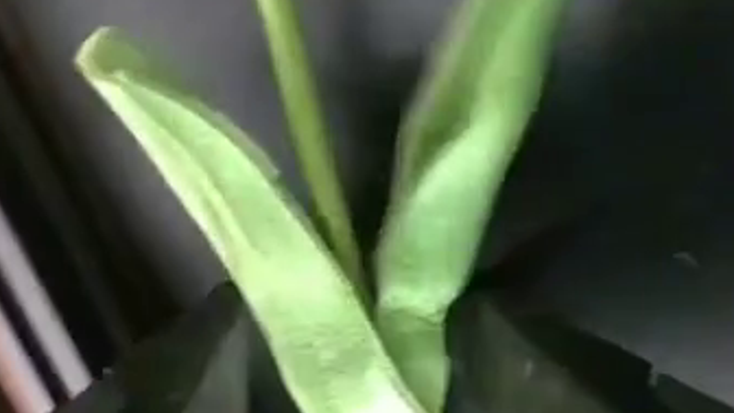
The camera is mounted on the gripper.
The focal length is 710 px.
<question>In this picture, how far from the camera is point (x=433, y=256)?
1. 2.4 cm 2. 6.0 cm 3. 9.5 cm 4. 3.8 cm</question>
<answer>3</answer>
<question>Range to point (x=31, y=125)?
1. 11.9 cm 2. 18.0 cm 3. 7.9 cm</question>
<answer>1</answer>
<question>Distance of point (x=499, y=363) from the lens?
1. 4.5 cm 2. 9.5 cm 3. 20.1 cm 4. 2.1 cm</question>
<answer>2</answer>
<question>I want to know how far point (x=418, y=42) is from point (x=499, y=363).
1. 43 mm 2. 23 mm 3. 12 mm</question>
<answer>1</answer>
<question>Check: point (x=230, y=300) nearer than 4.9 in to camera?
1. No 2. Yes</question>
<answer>2</answer>
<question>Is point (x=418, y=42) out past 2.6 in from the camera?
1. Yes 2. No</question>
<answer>1</answer>
